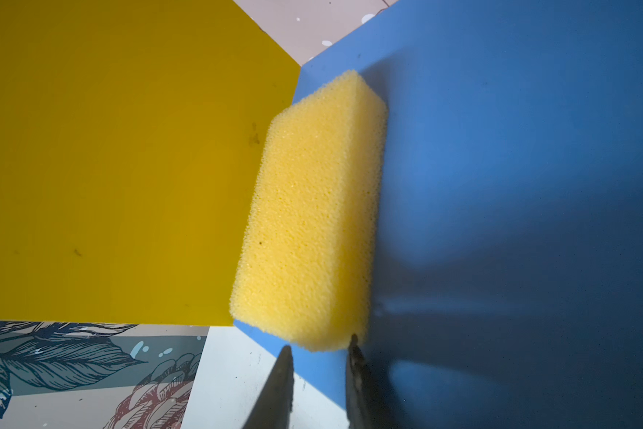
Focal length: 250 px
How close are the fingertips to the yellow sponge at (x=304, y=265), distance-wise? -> around 33 millimeters
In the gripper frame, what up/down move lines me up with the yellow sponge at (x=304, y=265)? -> 28 millimeters up
